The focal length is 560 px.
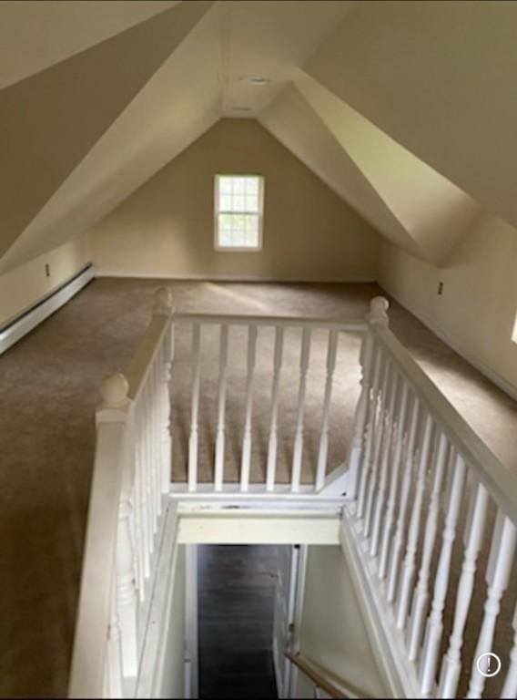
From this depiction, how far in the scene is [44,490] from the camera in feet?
8.68

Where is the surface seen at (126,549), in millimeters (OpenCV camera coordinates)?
(-340, 515, 1449)

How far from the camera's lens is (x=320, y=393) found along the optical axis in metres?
3.86

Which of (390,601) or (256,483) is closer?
(390,601)

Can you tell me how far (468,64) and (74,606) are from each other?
229 centimetres

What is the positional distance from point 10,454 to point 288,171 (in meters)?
5.65

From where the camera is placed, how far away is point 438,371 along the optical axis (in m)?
4.58

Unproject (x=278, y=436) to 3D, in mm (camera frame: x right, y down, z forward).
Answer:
(116, 487, 3172)

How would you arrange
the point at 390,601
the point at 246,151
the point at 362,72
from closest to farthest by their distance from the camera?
the point at 390,601 < the point at 362,72 < the point at 246,151

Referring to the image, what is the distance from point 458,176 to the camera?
2525 mm

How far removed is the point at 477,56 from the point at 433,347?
3691 millimetres

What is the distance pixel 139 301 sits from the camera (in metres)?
6.40

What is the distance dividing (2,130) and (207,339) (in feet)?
8.75

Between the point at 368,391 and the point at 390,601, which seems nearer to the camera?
the point at 390,601

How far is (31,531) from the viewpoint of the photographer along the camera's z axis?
7.80 feet

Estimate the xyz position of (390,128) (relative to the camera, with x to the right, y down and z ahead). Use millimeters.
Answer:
(628, -1059, 2674)

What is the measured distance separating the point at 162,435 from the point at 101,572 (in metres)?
1.32

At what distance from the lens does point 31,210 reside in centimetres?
313

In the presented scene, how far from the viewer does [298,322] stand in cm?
247

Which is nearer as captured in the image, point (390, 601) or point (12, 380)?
point (390, 601)

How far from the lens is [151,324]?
226cm

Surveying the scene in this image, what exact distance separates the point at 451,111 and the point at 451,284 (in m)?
3.36

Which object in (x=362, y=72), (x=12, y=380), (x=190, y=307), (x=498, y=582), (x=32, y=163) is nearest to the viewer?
(x=498, y=582)
